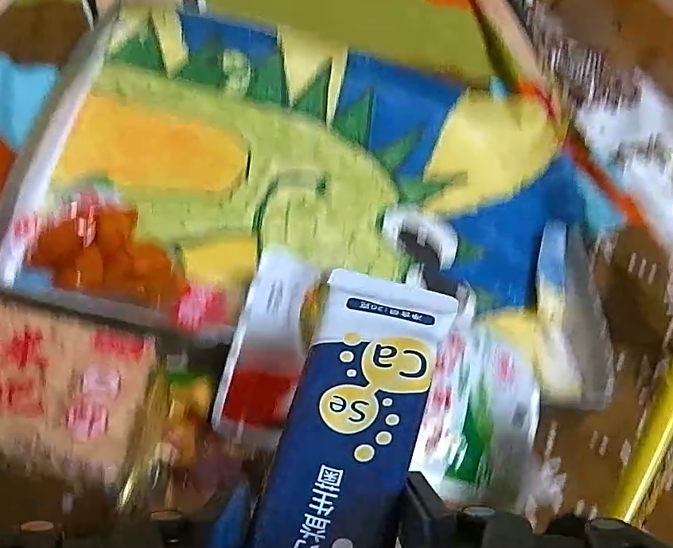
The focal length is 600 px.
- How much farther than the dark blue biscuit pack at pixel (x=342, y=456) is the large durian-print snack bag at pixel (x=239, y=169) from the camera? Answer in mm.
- Roughly 221 millimeters.
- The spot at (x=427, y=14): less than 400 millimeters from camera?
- No.
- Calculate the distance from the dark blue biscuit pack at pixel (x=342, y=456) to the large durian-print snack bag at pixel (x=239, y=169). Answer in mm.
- Roughly 255 millimeters.
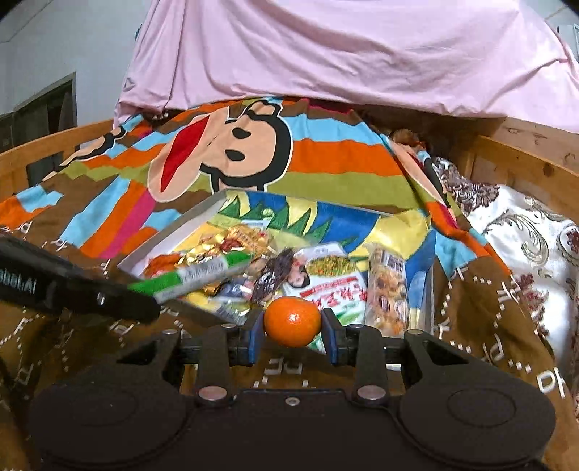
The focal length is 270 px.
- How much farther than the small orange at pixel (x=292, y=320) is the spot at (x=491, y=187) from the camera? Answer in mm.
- Roughly 257 millimeters.
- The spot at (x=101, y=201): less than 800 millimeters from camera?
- Yes.
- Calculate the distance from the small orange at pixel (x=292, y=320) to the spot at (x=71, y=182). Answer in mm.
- Roughly 556 millimeters.
